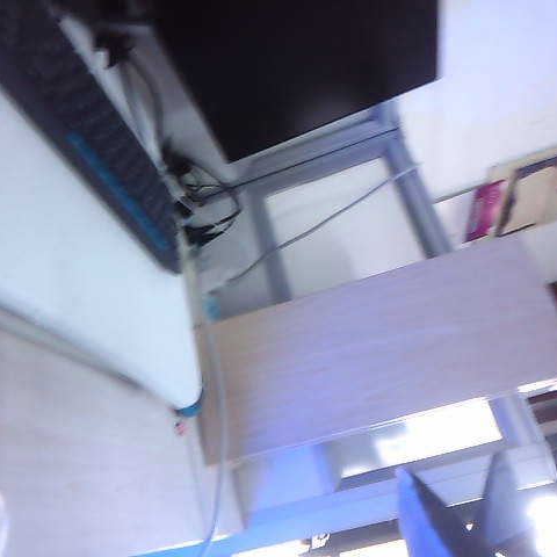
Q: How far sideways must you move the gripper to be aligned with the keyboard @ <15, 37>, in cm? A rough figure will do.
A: 16 centimeters left
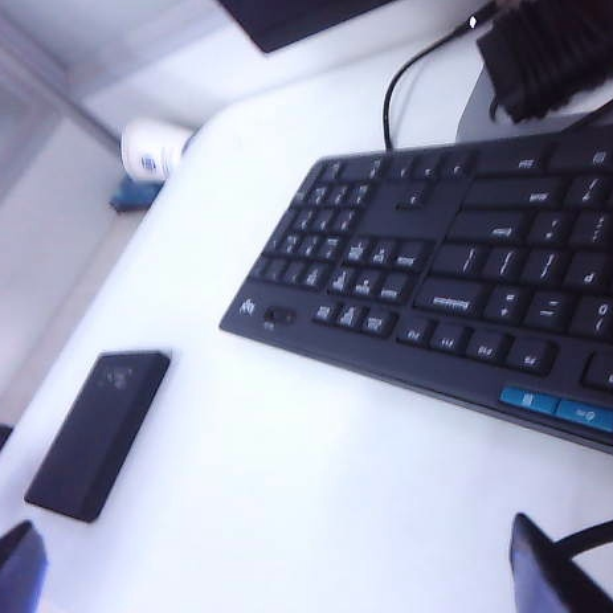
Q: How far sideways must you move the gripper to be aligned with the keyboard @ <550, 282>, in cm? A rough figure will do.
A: 9 centimeters right
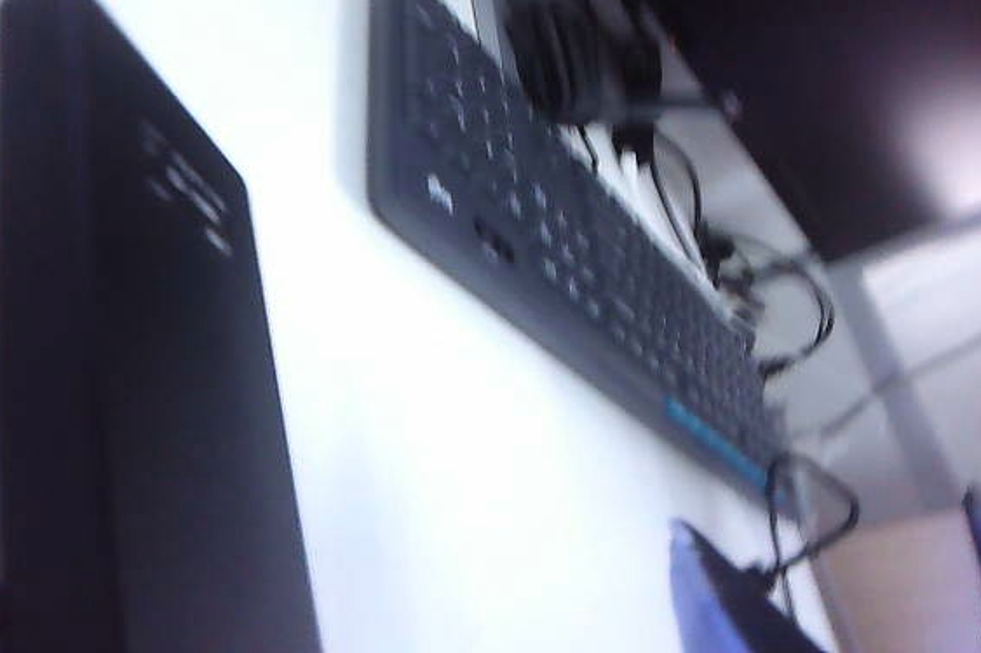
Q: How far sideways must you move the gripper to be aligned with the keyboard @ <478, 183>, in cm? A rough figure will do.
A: 2 centimeters right
